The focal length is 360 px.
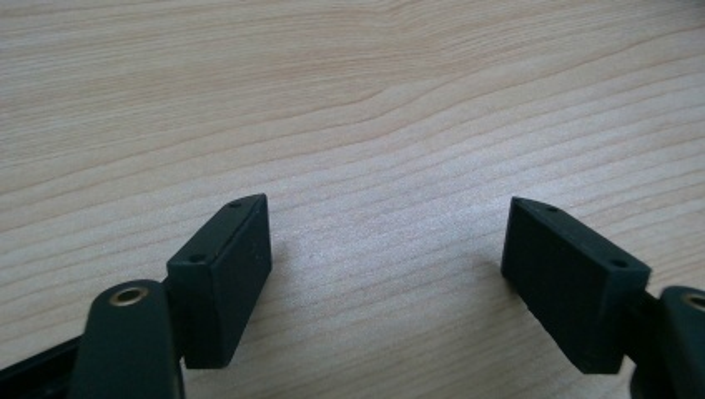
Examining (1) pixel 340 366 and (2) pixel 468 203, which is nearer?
(1) pixel 340 366

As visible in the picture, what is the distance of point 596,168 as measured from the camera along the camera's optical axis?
0.409 ft

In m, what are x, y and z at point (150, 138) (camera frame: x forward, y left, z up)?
(0.129, 0.072, 0.022)

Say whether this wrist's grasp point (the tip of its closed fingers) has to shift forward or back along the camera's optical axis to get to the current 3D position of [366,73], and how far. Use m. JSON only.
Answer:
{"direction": "forward", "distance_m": 0.033}

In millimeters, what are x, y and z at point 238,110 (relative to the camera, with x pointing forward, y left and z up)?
(136, 42, 33)

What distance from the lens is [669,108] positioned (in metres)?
0.138

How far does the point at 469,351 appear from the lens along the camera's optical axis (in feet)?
0.317

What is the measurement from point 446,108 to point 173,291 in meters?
0.112

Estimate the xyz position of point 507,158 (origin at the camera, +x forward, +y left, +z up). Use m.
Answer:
(0.127, -0.055, 0.014)

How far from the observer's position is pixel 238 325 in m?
0.073

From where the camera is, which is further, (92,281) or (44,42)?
(44,42)

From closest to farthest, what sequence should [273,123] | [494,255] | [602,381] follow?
[602,381] < [494,255] < [273,123]

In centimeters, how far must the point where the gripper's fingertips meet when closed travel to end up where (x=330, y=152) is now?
3.3

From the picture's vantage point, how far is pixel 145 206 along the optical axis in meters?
0.116

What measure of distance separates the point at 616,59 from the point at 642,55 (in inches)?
0.47

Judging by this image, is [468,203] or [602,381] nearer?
[602,381]

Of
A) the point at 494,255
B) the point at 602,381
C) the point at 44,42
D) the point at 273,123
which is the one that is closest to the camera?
the point at 602,381

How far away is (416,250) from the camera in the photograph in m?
0.110

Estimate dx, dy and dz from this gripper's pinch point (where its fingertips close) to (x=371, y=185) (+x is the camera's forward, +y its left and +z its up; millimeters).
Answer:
(9, 4, 11)

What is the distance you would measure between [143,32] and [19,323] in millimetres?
123

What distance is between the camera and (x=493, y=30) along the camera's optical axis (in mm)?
160

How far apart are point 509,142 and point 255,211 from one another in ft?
0.313

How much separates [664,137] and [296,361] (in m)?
0.150

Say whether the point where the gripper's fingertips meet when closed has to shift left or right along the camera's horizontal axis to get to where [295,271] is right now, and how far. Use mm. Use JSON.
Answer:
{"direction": "left", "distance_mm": 27}

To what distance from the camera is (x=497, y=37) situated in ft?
0.516

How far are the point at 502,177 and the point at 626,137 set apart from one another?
5.2cm

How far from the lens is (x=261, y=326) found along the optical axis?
99mm
